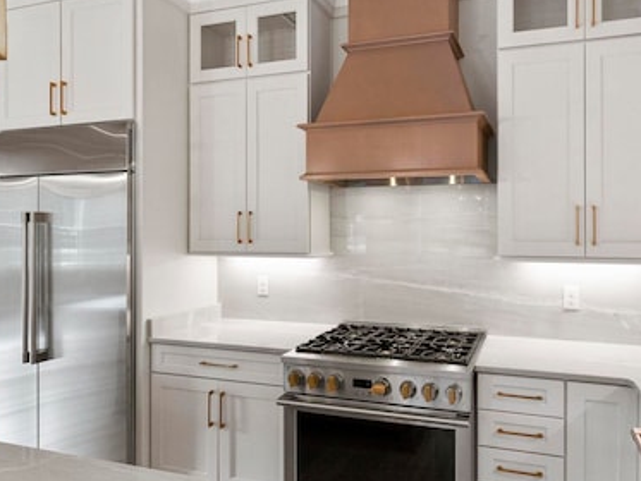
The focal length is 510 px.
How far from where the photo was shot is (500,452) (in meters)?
2.06

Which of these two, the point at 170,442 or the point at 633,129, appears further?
the point at 170,442

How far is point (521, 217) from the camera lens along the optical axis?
2221mm

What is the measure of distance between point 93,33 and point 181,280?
1361 millimetres

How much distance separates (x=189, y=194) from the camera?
300 centimetres

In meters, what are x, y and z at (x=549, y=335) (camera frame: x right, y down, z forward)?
(1.15, 0.48, 2.44)

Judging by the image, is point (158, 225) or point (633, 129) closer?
point (633, 129)

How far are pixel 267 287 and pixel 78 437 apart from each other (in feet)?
3.88

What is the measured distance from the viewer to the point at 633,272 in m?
2.26

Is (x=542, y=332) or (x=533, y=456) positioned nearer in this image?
(x=533, y=456)

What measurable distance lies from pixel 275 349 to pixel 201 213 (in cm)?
92

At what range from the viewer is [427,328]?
2657 millimetres

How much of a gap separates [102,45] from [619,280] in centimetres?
284

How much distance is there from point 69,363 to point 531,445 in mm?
2272

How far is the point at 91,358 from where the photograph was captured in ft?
9.17

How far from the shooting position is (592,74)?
6.67 feet

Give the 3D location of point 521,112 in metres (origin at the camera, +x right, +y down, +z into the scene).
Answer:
(0.91, -0.58, 2.19)

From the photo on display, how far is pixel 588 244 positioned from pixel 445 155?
73 centimetres

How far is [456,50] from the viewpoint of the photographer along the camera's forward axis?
2359mm

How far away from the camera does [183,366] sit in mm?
2743

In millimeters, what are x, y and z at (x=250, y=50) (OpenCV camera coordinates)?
(-362, -1029, 2809)
